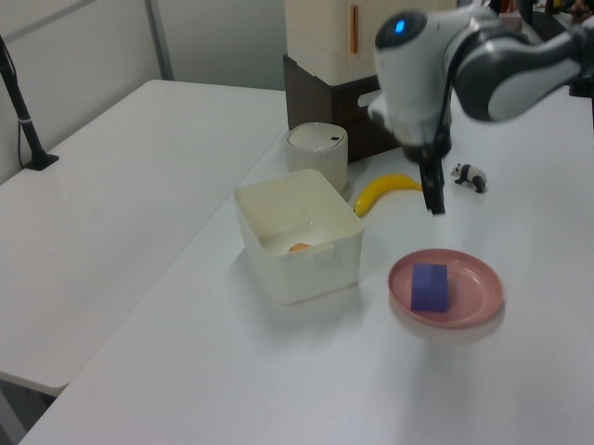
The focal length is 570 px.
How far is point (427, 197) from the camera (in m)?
0.87
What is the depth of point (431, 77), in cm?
73.4
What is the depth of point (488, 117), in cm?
69.3
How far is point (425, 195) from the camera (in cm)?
87.2
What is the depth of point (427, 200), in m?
0.88
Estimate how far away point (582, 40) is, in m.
0.66
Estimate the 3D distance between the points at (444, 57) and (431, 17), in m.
0.06
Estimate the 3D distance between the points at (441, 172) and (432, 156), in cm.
5.3
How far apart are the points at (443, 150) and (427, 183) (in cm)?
5.4
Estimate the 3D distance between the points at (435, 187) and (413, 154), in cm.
6.1
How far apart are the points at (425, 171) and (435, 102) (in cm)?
13.5
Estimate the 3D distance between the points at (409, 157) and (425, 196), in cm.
6.5
